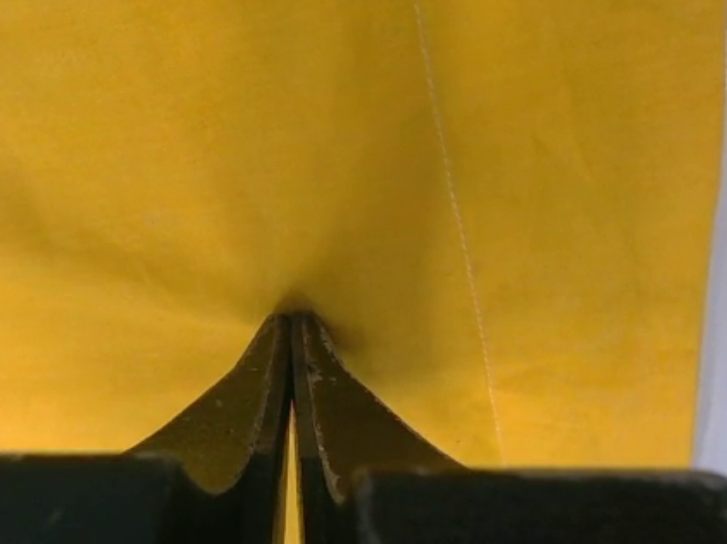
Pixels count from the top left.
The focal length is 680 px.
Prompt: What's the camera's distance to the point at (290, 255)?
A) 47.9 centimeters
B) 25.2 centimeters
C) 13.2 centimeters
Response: C

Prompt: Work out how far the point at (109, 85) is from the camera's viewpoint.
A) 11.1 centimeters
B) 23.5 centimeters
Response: A

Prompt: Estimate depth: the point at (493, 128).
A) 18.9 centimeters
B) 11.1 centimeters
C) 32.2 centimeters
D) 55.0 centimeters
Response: B

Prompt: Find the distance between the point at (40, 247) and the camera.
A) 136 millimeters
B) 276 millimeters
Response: A

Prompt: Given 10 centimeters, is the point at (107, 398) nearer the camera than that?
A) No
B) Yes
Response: A

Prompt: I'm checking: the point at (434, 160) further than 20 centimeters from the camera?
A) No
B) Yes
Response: A

